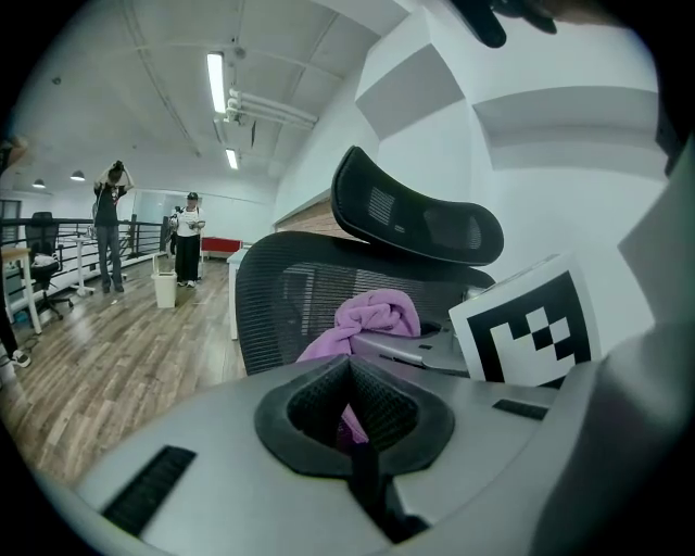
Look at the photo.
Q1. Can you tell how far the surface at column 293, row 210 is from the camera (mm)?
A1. Estimated at 2225mm.

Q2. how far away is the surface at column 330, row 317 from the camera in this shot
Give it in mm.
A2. I'd estimate 194mm.

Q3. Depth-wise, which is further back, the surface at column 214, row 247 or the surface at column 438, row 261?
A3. The surface at column 214, row 247 lies farther out.

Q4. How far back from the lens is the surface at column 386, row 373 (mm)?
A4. I'd estimate 79mm.

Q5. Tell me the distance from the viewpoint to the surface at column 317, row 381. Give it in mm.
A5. Roughly 73mm from the viewpoint.

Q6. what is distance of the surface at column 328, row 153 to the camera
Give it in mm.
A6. 1304mm or so.

